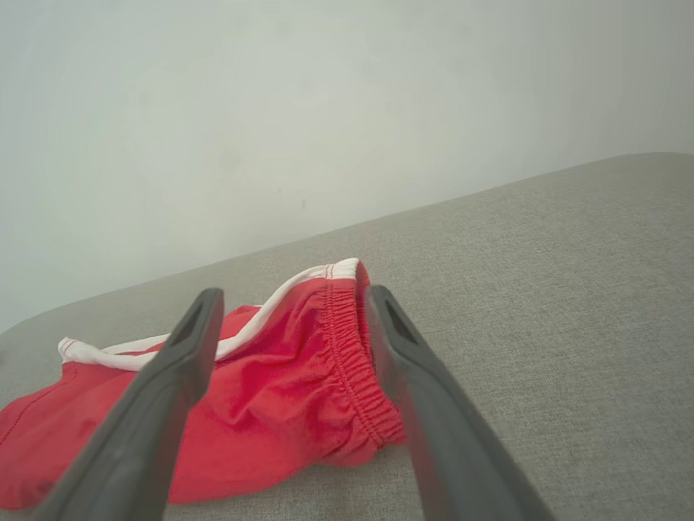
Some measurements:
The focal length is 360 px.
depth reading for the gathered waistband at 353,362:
17.1 cm
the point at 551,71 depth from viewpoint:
54.7 cm
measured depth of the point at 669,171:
38.3 cm
